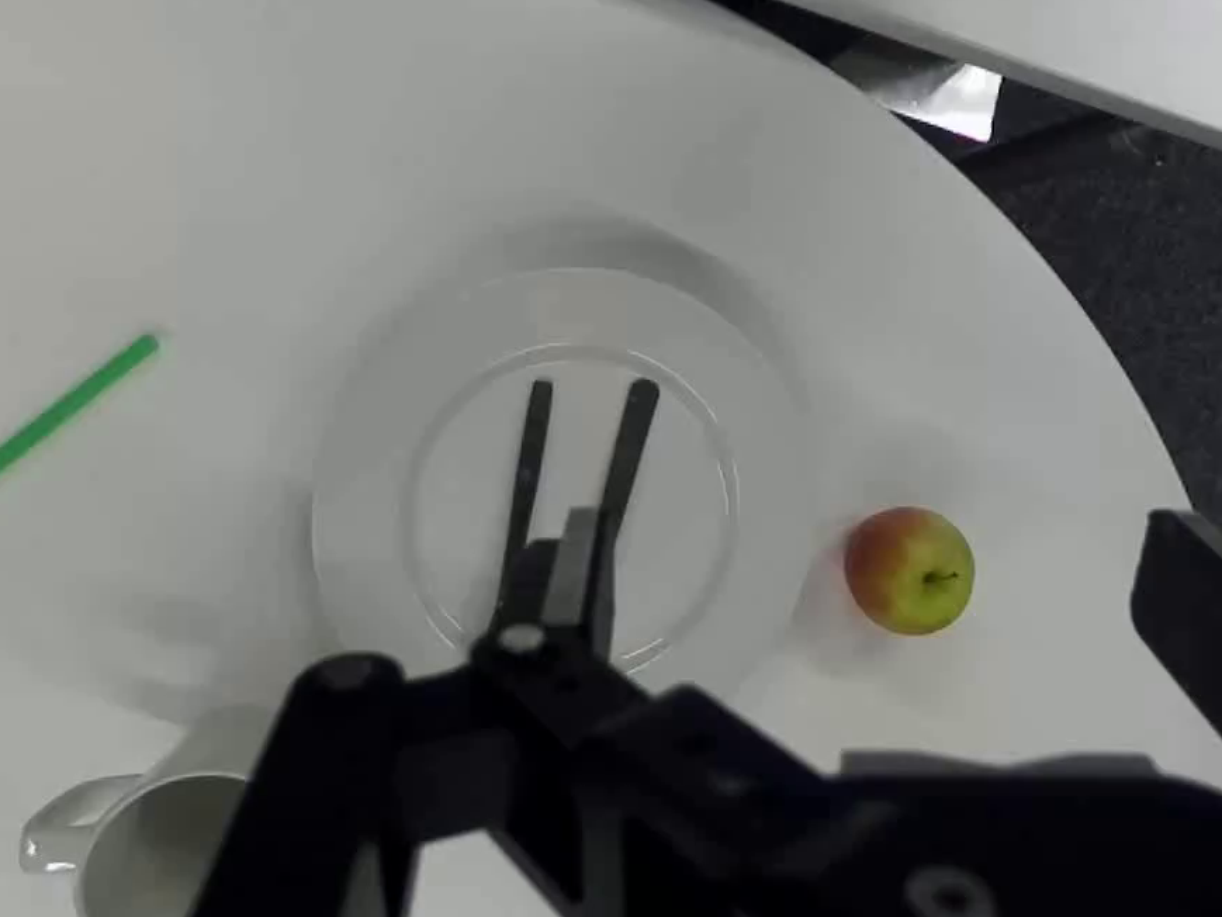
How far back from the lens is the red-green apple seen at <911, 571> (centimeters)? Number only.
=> 49.9
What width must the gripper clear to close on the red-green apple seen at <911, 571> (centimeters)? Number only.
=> 6.9
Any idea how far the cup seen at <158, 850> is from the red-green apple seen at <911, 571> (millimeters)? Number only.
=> 370
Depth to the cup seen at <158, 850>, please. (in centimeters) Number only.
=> 41.3
